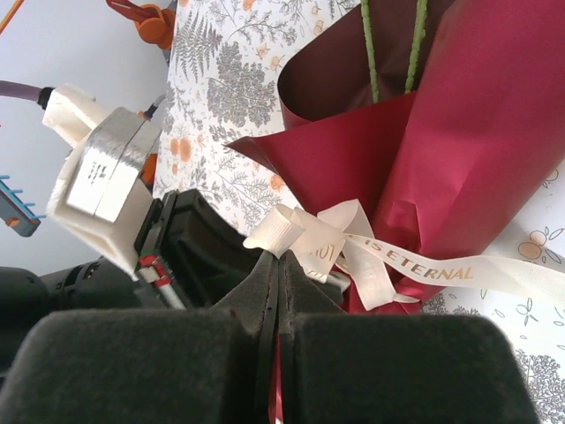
The depth of the stems @ 371,53 is 26.1 cm.
The depth of the spot at 272,188 minus the depth of the spot at 420,22 comes out to 17.5 cm.
The distance of the ribbon @ 424,269 from the stems @ 371,53 is about 16.4 cm.
Depth-wise, of the ribbon @ 424,269 and the spot at 225,214, the nearer is the ribbon @ 424,269.
The distance between the lens and the spot at 41,130 is 58.5 cm.
Of the spot at 98,177 and the spot at 138,77, the one sitting further away is the spot at 138,77.
The 3D distance between the spot at 420,22 and the spot at 225,214 comes to 34.6 cm.
The estimated depth of the spot at 396,289 from the camera is 24.1 cm.
